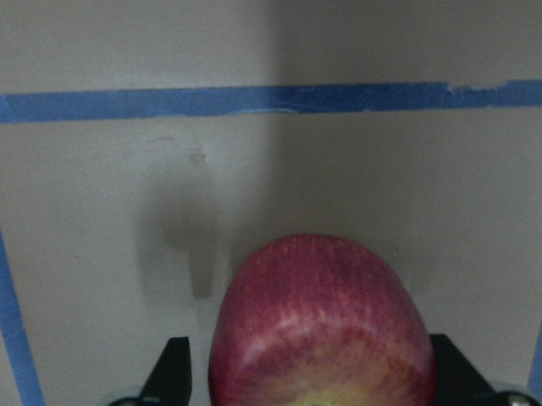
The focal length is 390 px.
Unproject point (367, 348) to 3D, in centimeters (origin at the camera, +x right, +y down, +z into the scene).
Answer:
(2.8, 4.4, 11.9)

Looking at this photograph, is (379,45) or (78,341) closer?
(379,45)

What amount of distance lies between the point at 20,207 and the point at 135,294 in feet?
0.18

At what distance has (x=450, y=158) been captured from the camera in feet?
0.51

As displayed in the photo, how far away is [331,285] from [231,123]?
68 mm

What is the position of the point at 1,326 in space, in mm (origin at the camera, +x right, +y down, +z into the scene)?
(-114, 51, 163)

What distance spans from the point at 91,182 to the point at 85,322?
62 millimetres

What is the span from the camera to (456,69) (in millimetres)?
144

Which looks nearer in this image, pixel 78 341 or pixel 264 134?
pixel 264 134

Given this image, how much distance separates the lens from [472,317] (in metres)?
0.18

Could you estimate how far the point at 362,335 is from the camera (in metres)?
0.12

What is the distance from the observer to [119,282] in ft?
0.53

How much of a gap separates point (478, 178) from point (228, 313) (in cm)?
11.2

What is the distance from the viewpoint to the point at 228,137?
0.15 m

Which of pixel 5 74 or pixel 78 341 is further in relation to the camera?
pixel 78 341

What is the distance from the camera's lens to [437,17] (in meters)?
0.14

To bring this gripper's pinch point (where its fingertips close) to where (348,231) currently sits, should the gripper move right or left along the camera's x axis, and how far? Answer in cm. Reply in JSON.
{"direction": "right", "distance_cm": 1.9}

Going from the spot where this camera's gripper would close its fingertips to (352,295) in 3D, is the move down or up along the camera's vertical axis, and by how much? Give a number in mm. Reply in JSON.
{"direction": "up", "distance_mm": 28}

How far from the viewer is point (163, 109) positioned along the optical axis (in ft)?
0.46

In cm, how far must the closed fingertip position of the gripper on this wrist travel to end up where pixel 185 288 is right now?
5.4

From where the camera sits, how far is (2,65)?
13.2cm

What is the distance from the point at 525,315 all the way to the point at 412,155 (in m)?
0.10

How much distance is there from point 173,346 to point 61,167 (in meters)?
0.08

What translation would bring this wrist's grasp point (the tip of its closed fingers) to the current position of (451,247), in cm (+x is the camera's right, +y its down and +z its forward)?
(6.4, -3.9, 0.8)

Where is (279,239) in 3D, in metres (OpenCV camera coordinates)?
(0.002, 0.014, 0.158)
